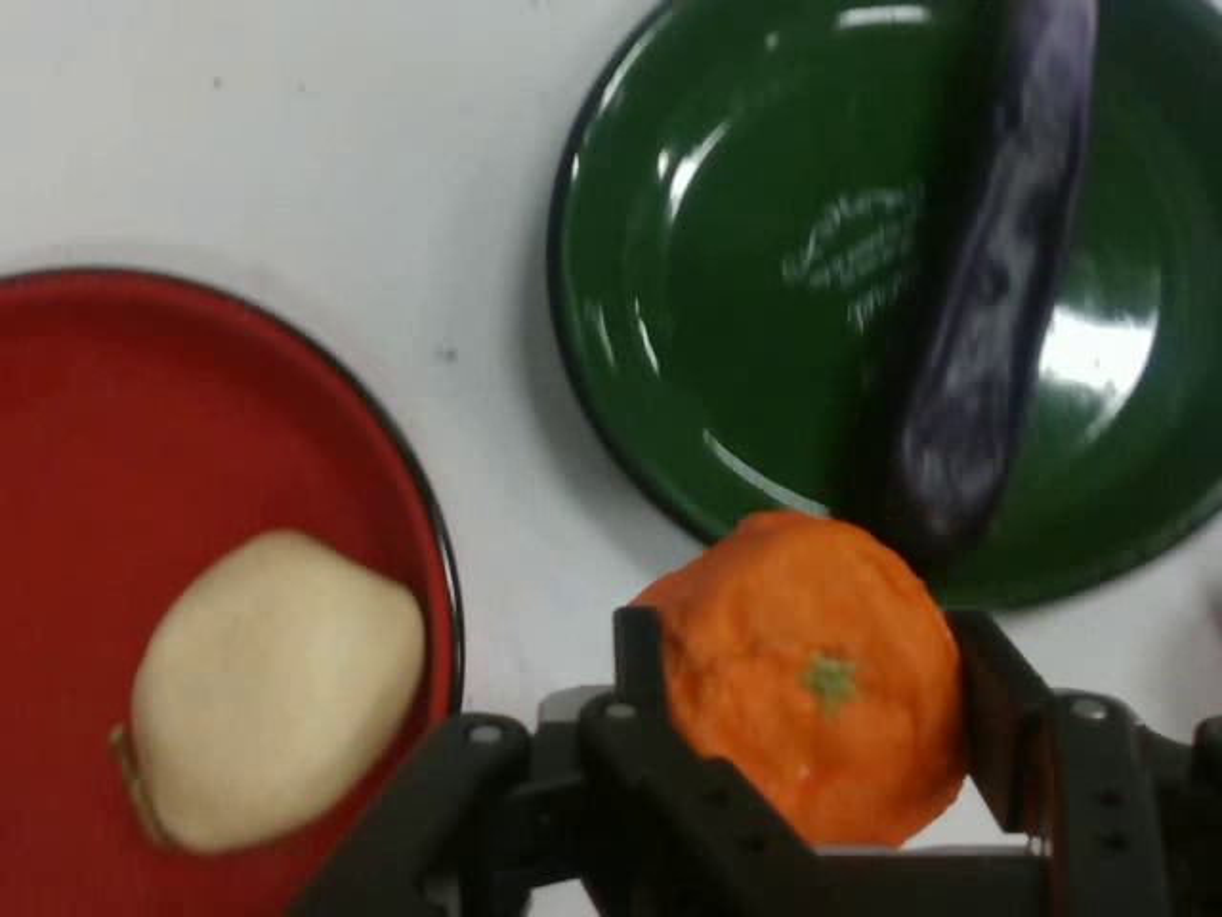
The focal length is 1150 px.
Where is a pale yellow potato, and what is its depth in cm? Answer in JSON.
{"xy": [268, 688], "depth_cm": 29.4}
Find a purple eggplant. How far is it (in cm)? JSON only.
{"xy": [986, 287], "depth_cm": 32.2}
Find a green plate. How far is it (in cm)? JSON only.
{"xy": [764, 287], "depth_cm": 36.4}
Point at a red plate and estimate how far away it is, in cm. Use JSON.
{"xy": [117, 478], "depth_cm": 37.1}
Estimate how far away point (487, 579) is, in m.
0.359
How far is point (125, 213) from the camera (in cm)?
39.1
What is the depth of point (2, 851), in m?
0.355
